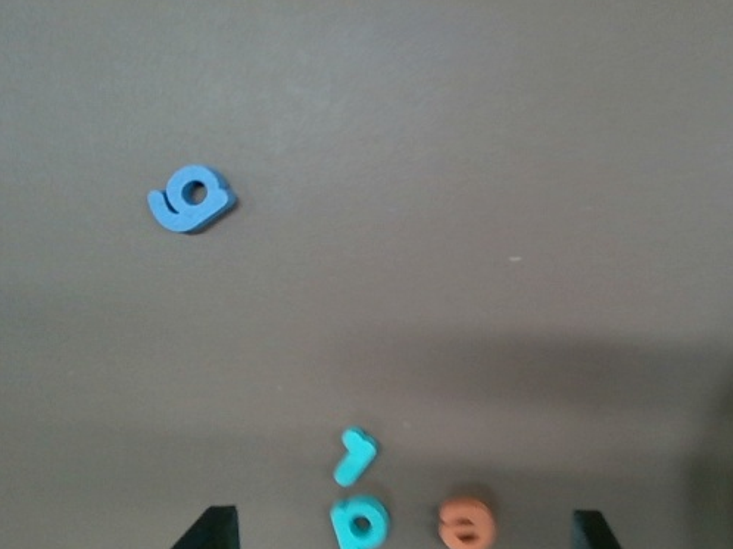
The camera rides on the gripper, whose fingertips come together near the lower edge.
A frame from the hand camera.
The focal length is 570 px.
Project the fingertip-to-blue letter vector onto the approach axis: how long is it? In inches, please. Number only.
4.0
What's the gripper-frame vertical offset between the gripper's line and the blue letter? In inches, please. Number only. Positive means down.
-4.0
